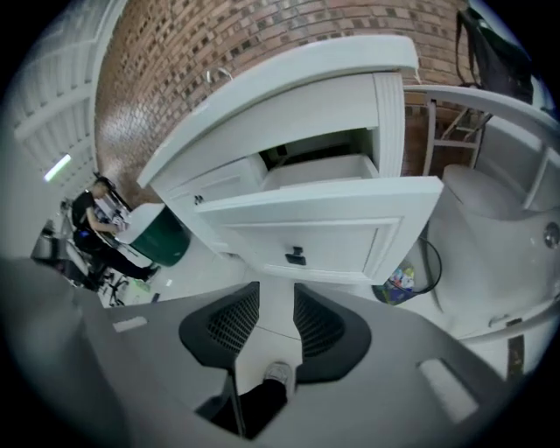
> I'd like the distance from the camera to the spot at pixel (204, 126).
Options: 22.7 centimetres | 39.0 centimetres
22.7 centimetres
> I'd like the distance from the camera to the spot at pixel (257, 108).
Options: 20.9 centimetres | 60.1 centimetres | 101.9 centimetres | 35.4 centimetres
20.9 centimetres
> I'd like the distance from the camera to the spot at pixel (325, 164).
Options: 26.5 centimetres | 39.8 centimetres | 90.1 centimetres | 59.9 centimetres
26.5 centimetres
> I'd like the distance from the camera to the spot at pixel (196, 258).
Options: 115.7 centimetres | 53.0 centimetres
115.7 centimetres
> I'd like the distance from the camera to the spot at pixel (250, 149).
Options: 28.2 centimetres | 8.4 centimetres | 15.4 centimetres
28.2 centimetres
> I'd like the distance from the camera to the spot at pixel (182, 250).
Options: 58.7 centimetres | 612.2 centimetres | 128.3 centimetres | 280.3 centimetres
128.3 centimetres
